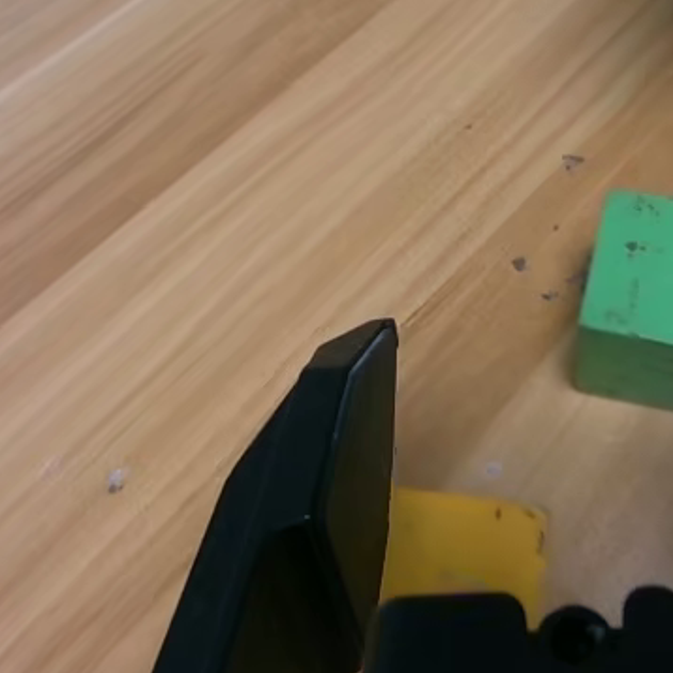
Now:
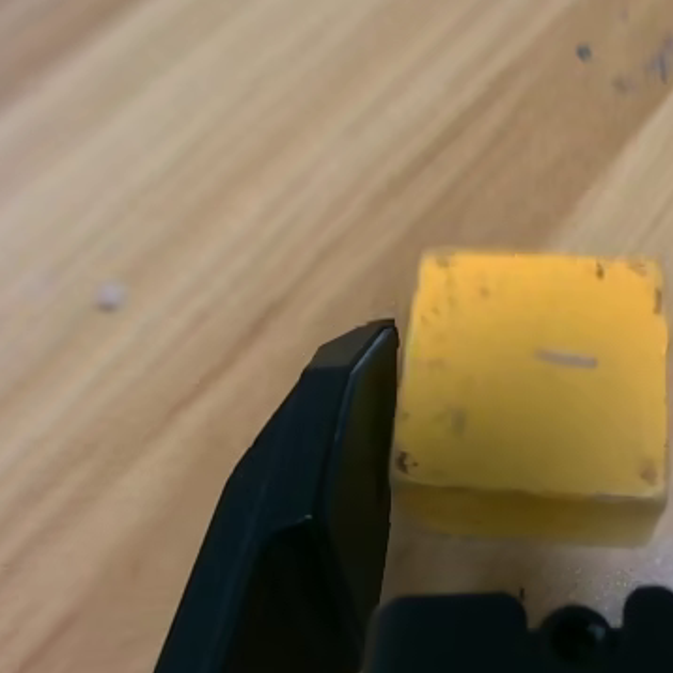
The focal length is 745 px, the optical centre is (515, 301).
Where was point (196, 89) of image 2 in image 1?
[193, 285]
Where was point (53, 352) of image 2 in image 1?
[66, 527]
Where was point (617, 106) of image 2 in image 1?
[544, 314]
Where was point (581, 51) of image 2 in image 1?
[517, 261]
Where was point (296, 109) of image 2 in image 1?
[276, 308]
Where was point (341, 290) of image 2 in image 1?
hidden
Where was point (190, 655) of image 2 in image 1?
on the gripper
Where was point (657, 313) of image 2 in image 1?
[542, 548]
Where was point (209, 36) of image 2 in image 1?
[205, 235]
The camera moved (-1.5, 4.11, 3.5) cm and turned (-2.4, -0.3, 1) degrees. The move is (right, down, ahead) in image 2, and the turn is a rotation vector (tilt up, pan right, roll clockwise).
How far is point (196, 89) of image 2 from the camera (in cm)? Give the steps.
In image 1: (193, 285)
Lens distortion: small
Without the rotation = (193, 285) rotated by (2.4, 0.3, -1) degrees = (197, 259)
Shift in y = 259 − 89 = 170 px
Pixels from centre = 259 − 301 = -42 px
Depth = (focal length × move down − pixels from centre × move ahead) / shift = (745 × 4.11 − (-42) × 3.5) / 170 = (3061.95 − (-147)) / 170 = 3208.95 / 170 = 18.9 cm
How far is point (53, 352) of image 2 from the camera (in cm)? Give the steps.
In image 1: (66, 527)
Lens distortion: small
Without the rotation = (66, 527) rotated by (2.4, 0.3, -1) degrees = (80, 500)
Shift in y = 500 − 352 = 148 px
Pixels from centre = 500 − 301 = 199 px
Depth = (focal length × move down − pixels from centre × move ahead) / shift = (745 × 4.11 − 199 × 3.5) / 148 = (3061.95 − 696.5) / 148 = 2365.45 / 148 = 16.0 cm
